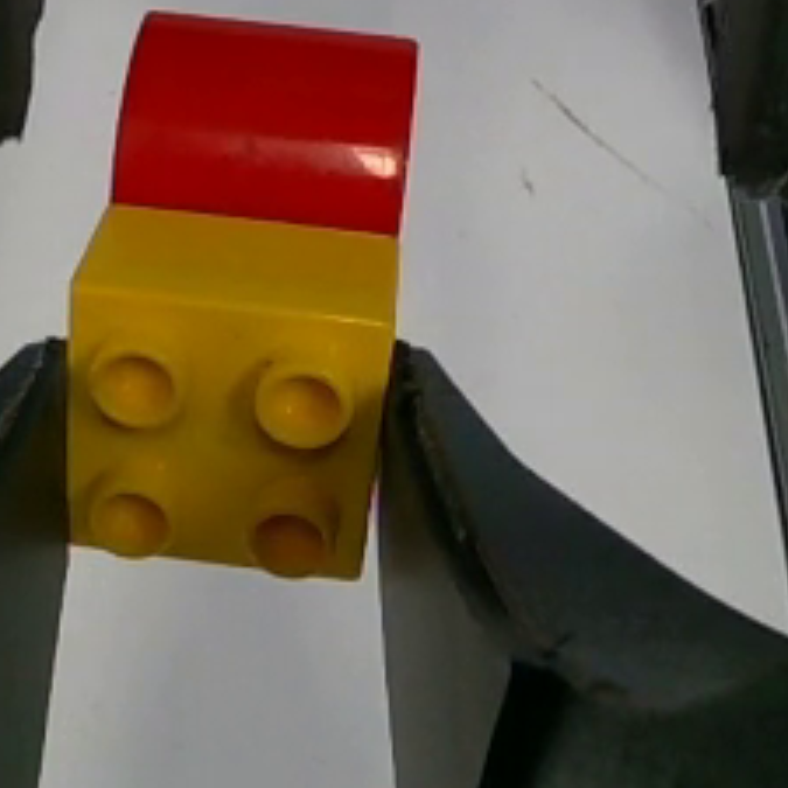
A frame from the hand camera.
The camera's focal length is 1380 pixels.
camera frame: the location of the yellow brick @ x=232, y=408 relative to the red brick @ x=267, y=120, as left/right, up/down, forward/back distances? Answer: 0.3 cm to the left, 2.9 cm down, 1.5 cm back.
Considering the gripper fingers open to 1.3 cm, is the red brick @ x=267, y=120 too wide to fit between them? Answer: Yes.
